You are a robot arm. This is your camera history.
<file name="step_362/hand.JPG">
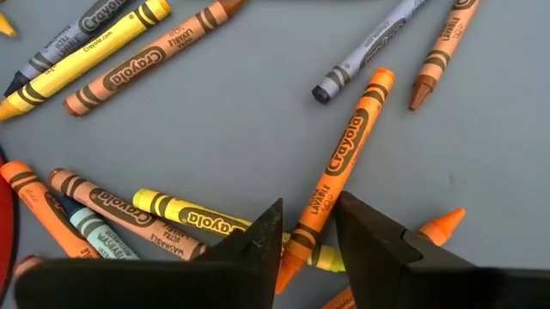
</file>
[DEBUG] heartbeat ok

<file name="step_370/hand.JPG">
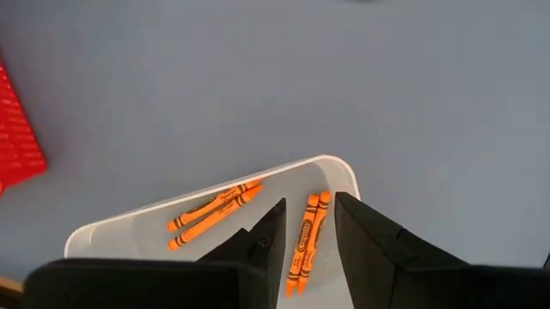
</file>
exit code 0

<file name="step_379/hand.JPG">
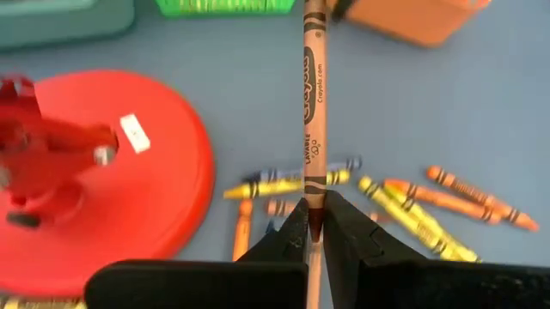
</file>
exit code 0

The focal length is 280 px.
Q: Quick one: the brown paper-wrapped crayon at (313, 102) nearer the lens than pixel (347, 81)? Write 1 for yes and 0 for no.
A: 1
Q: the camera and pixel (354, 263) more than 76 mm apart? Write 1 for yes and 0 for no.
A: 0
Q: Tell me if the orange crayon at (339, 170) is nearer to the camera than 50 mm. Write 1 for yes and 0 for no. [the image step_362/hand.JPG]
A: 0
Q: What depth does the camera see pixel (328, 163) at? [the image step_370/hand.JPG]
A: approximately 234 mm
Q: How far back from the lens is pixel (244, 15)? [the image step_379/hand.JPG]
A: approximately 273 mm
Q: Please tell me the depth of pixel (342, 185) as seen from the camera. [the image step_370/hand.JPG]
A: approximately 233 mm
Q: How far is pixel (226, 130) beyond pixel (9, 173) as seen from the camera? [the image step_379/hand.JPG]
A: approximately 108 mm
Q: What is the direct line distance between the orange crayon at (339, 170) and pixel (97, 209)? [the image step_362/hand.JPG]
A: approximately 95 mm
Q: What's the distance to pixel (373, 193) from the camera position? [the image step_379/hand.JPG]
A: approximately 204 mm
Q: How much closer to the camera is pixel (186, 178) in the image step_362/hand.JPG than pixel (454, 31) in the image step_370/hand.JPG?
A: 114 mm
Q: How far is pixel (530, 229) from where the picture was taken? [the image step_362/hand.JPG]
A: approximately 103 mm
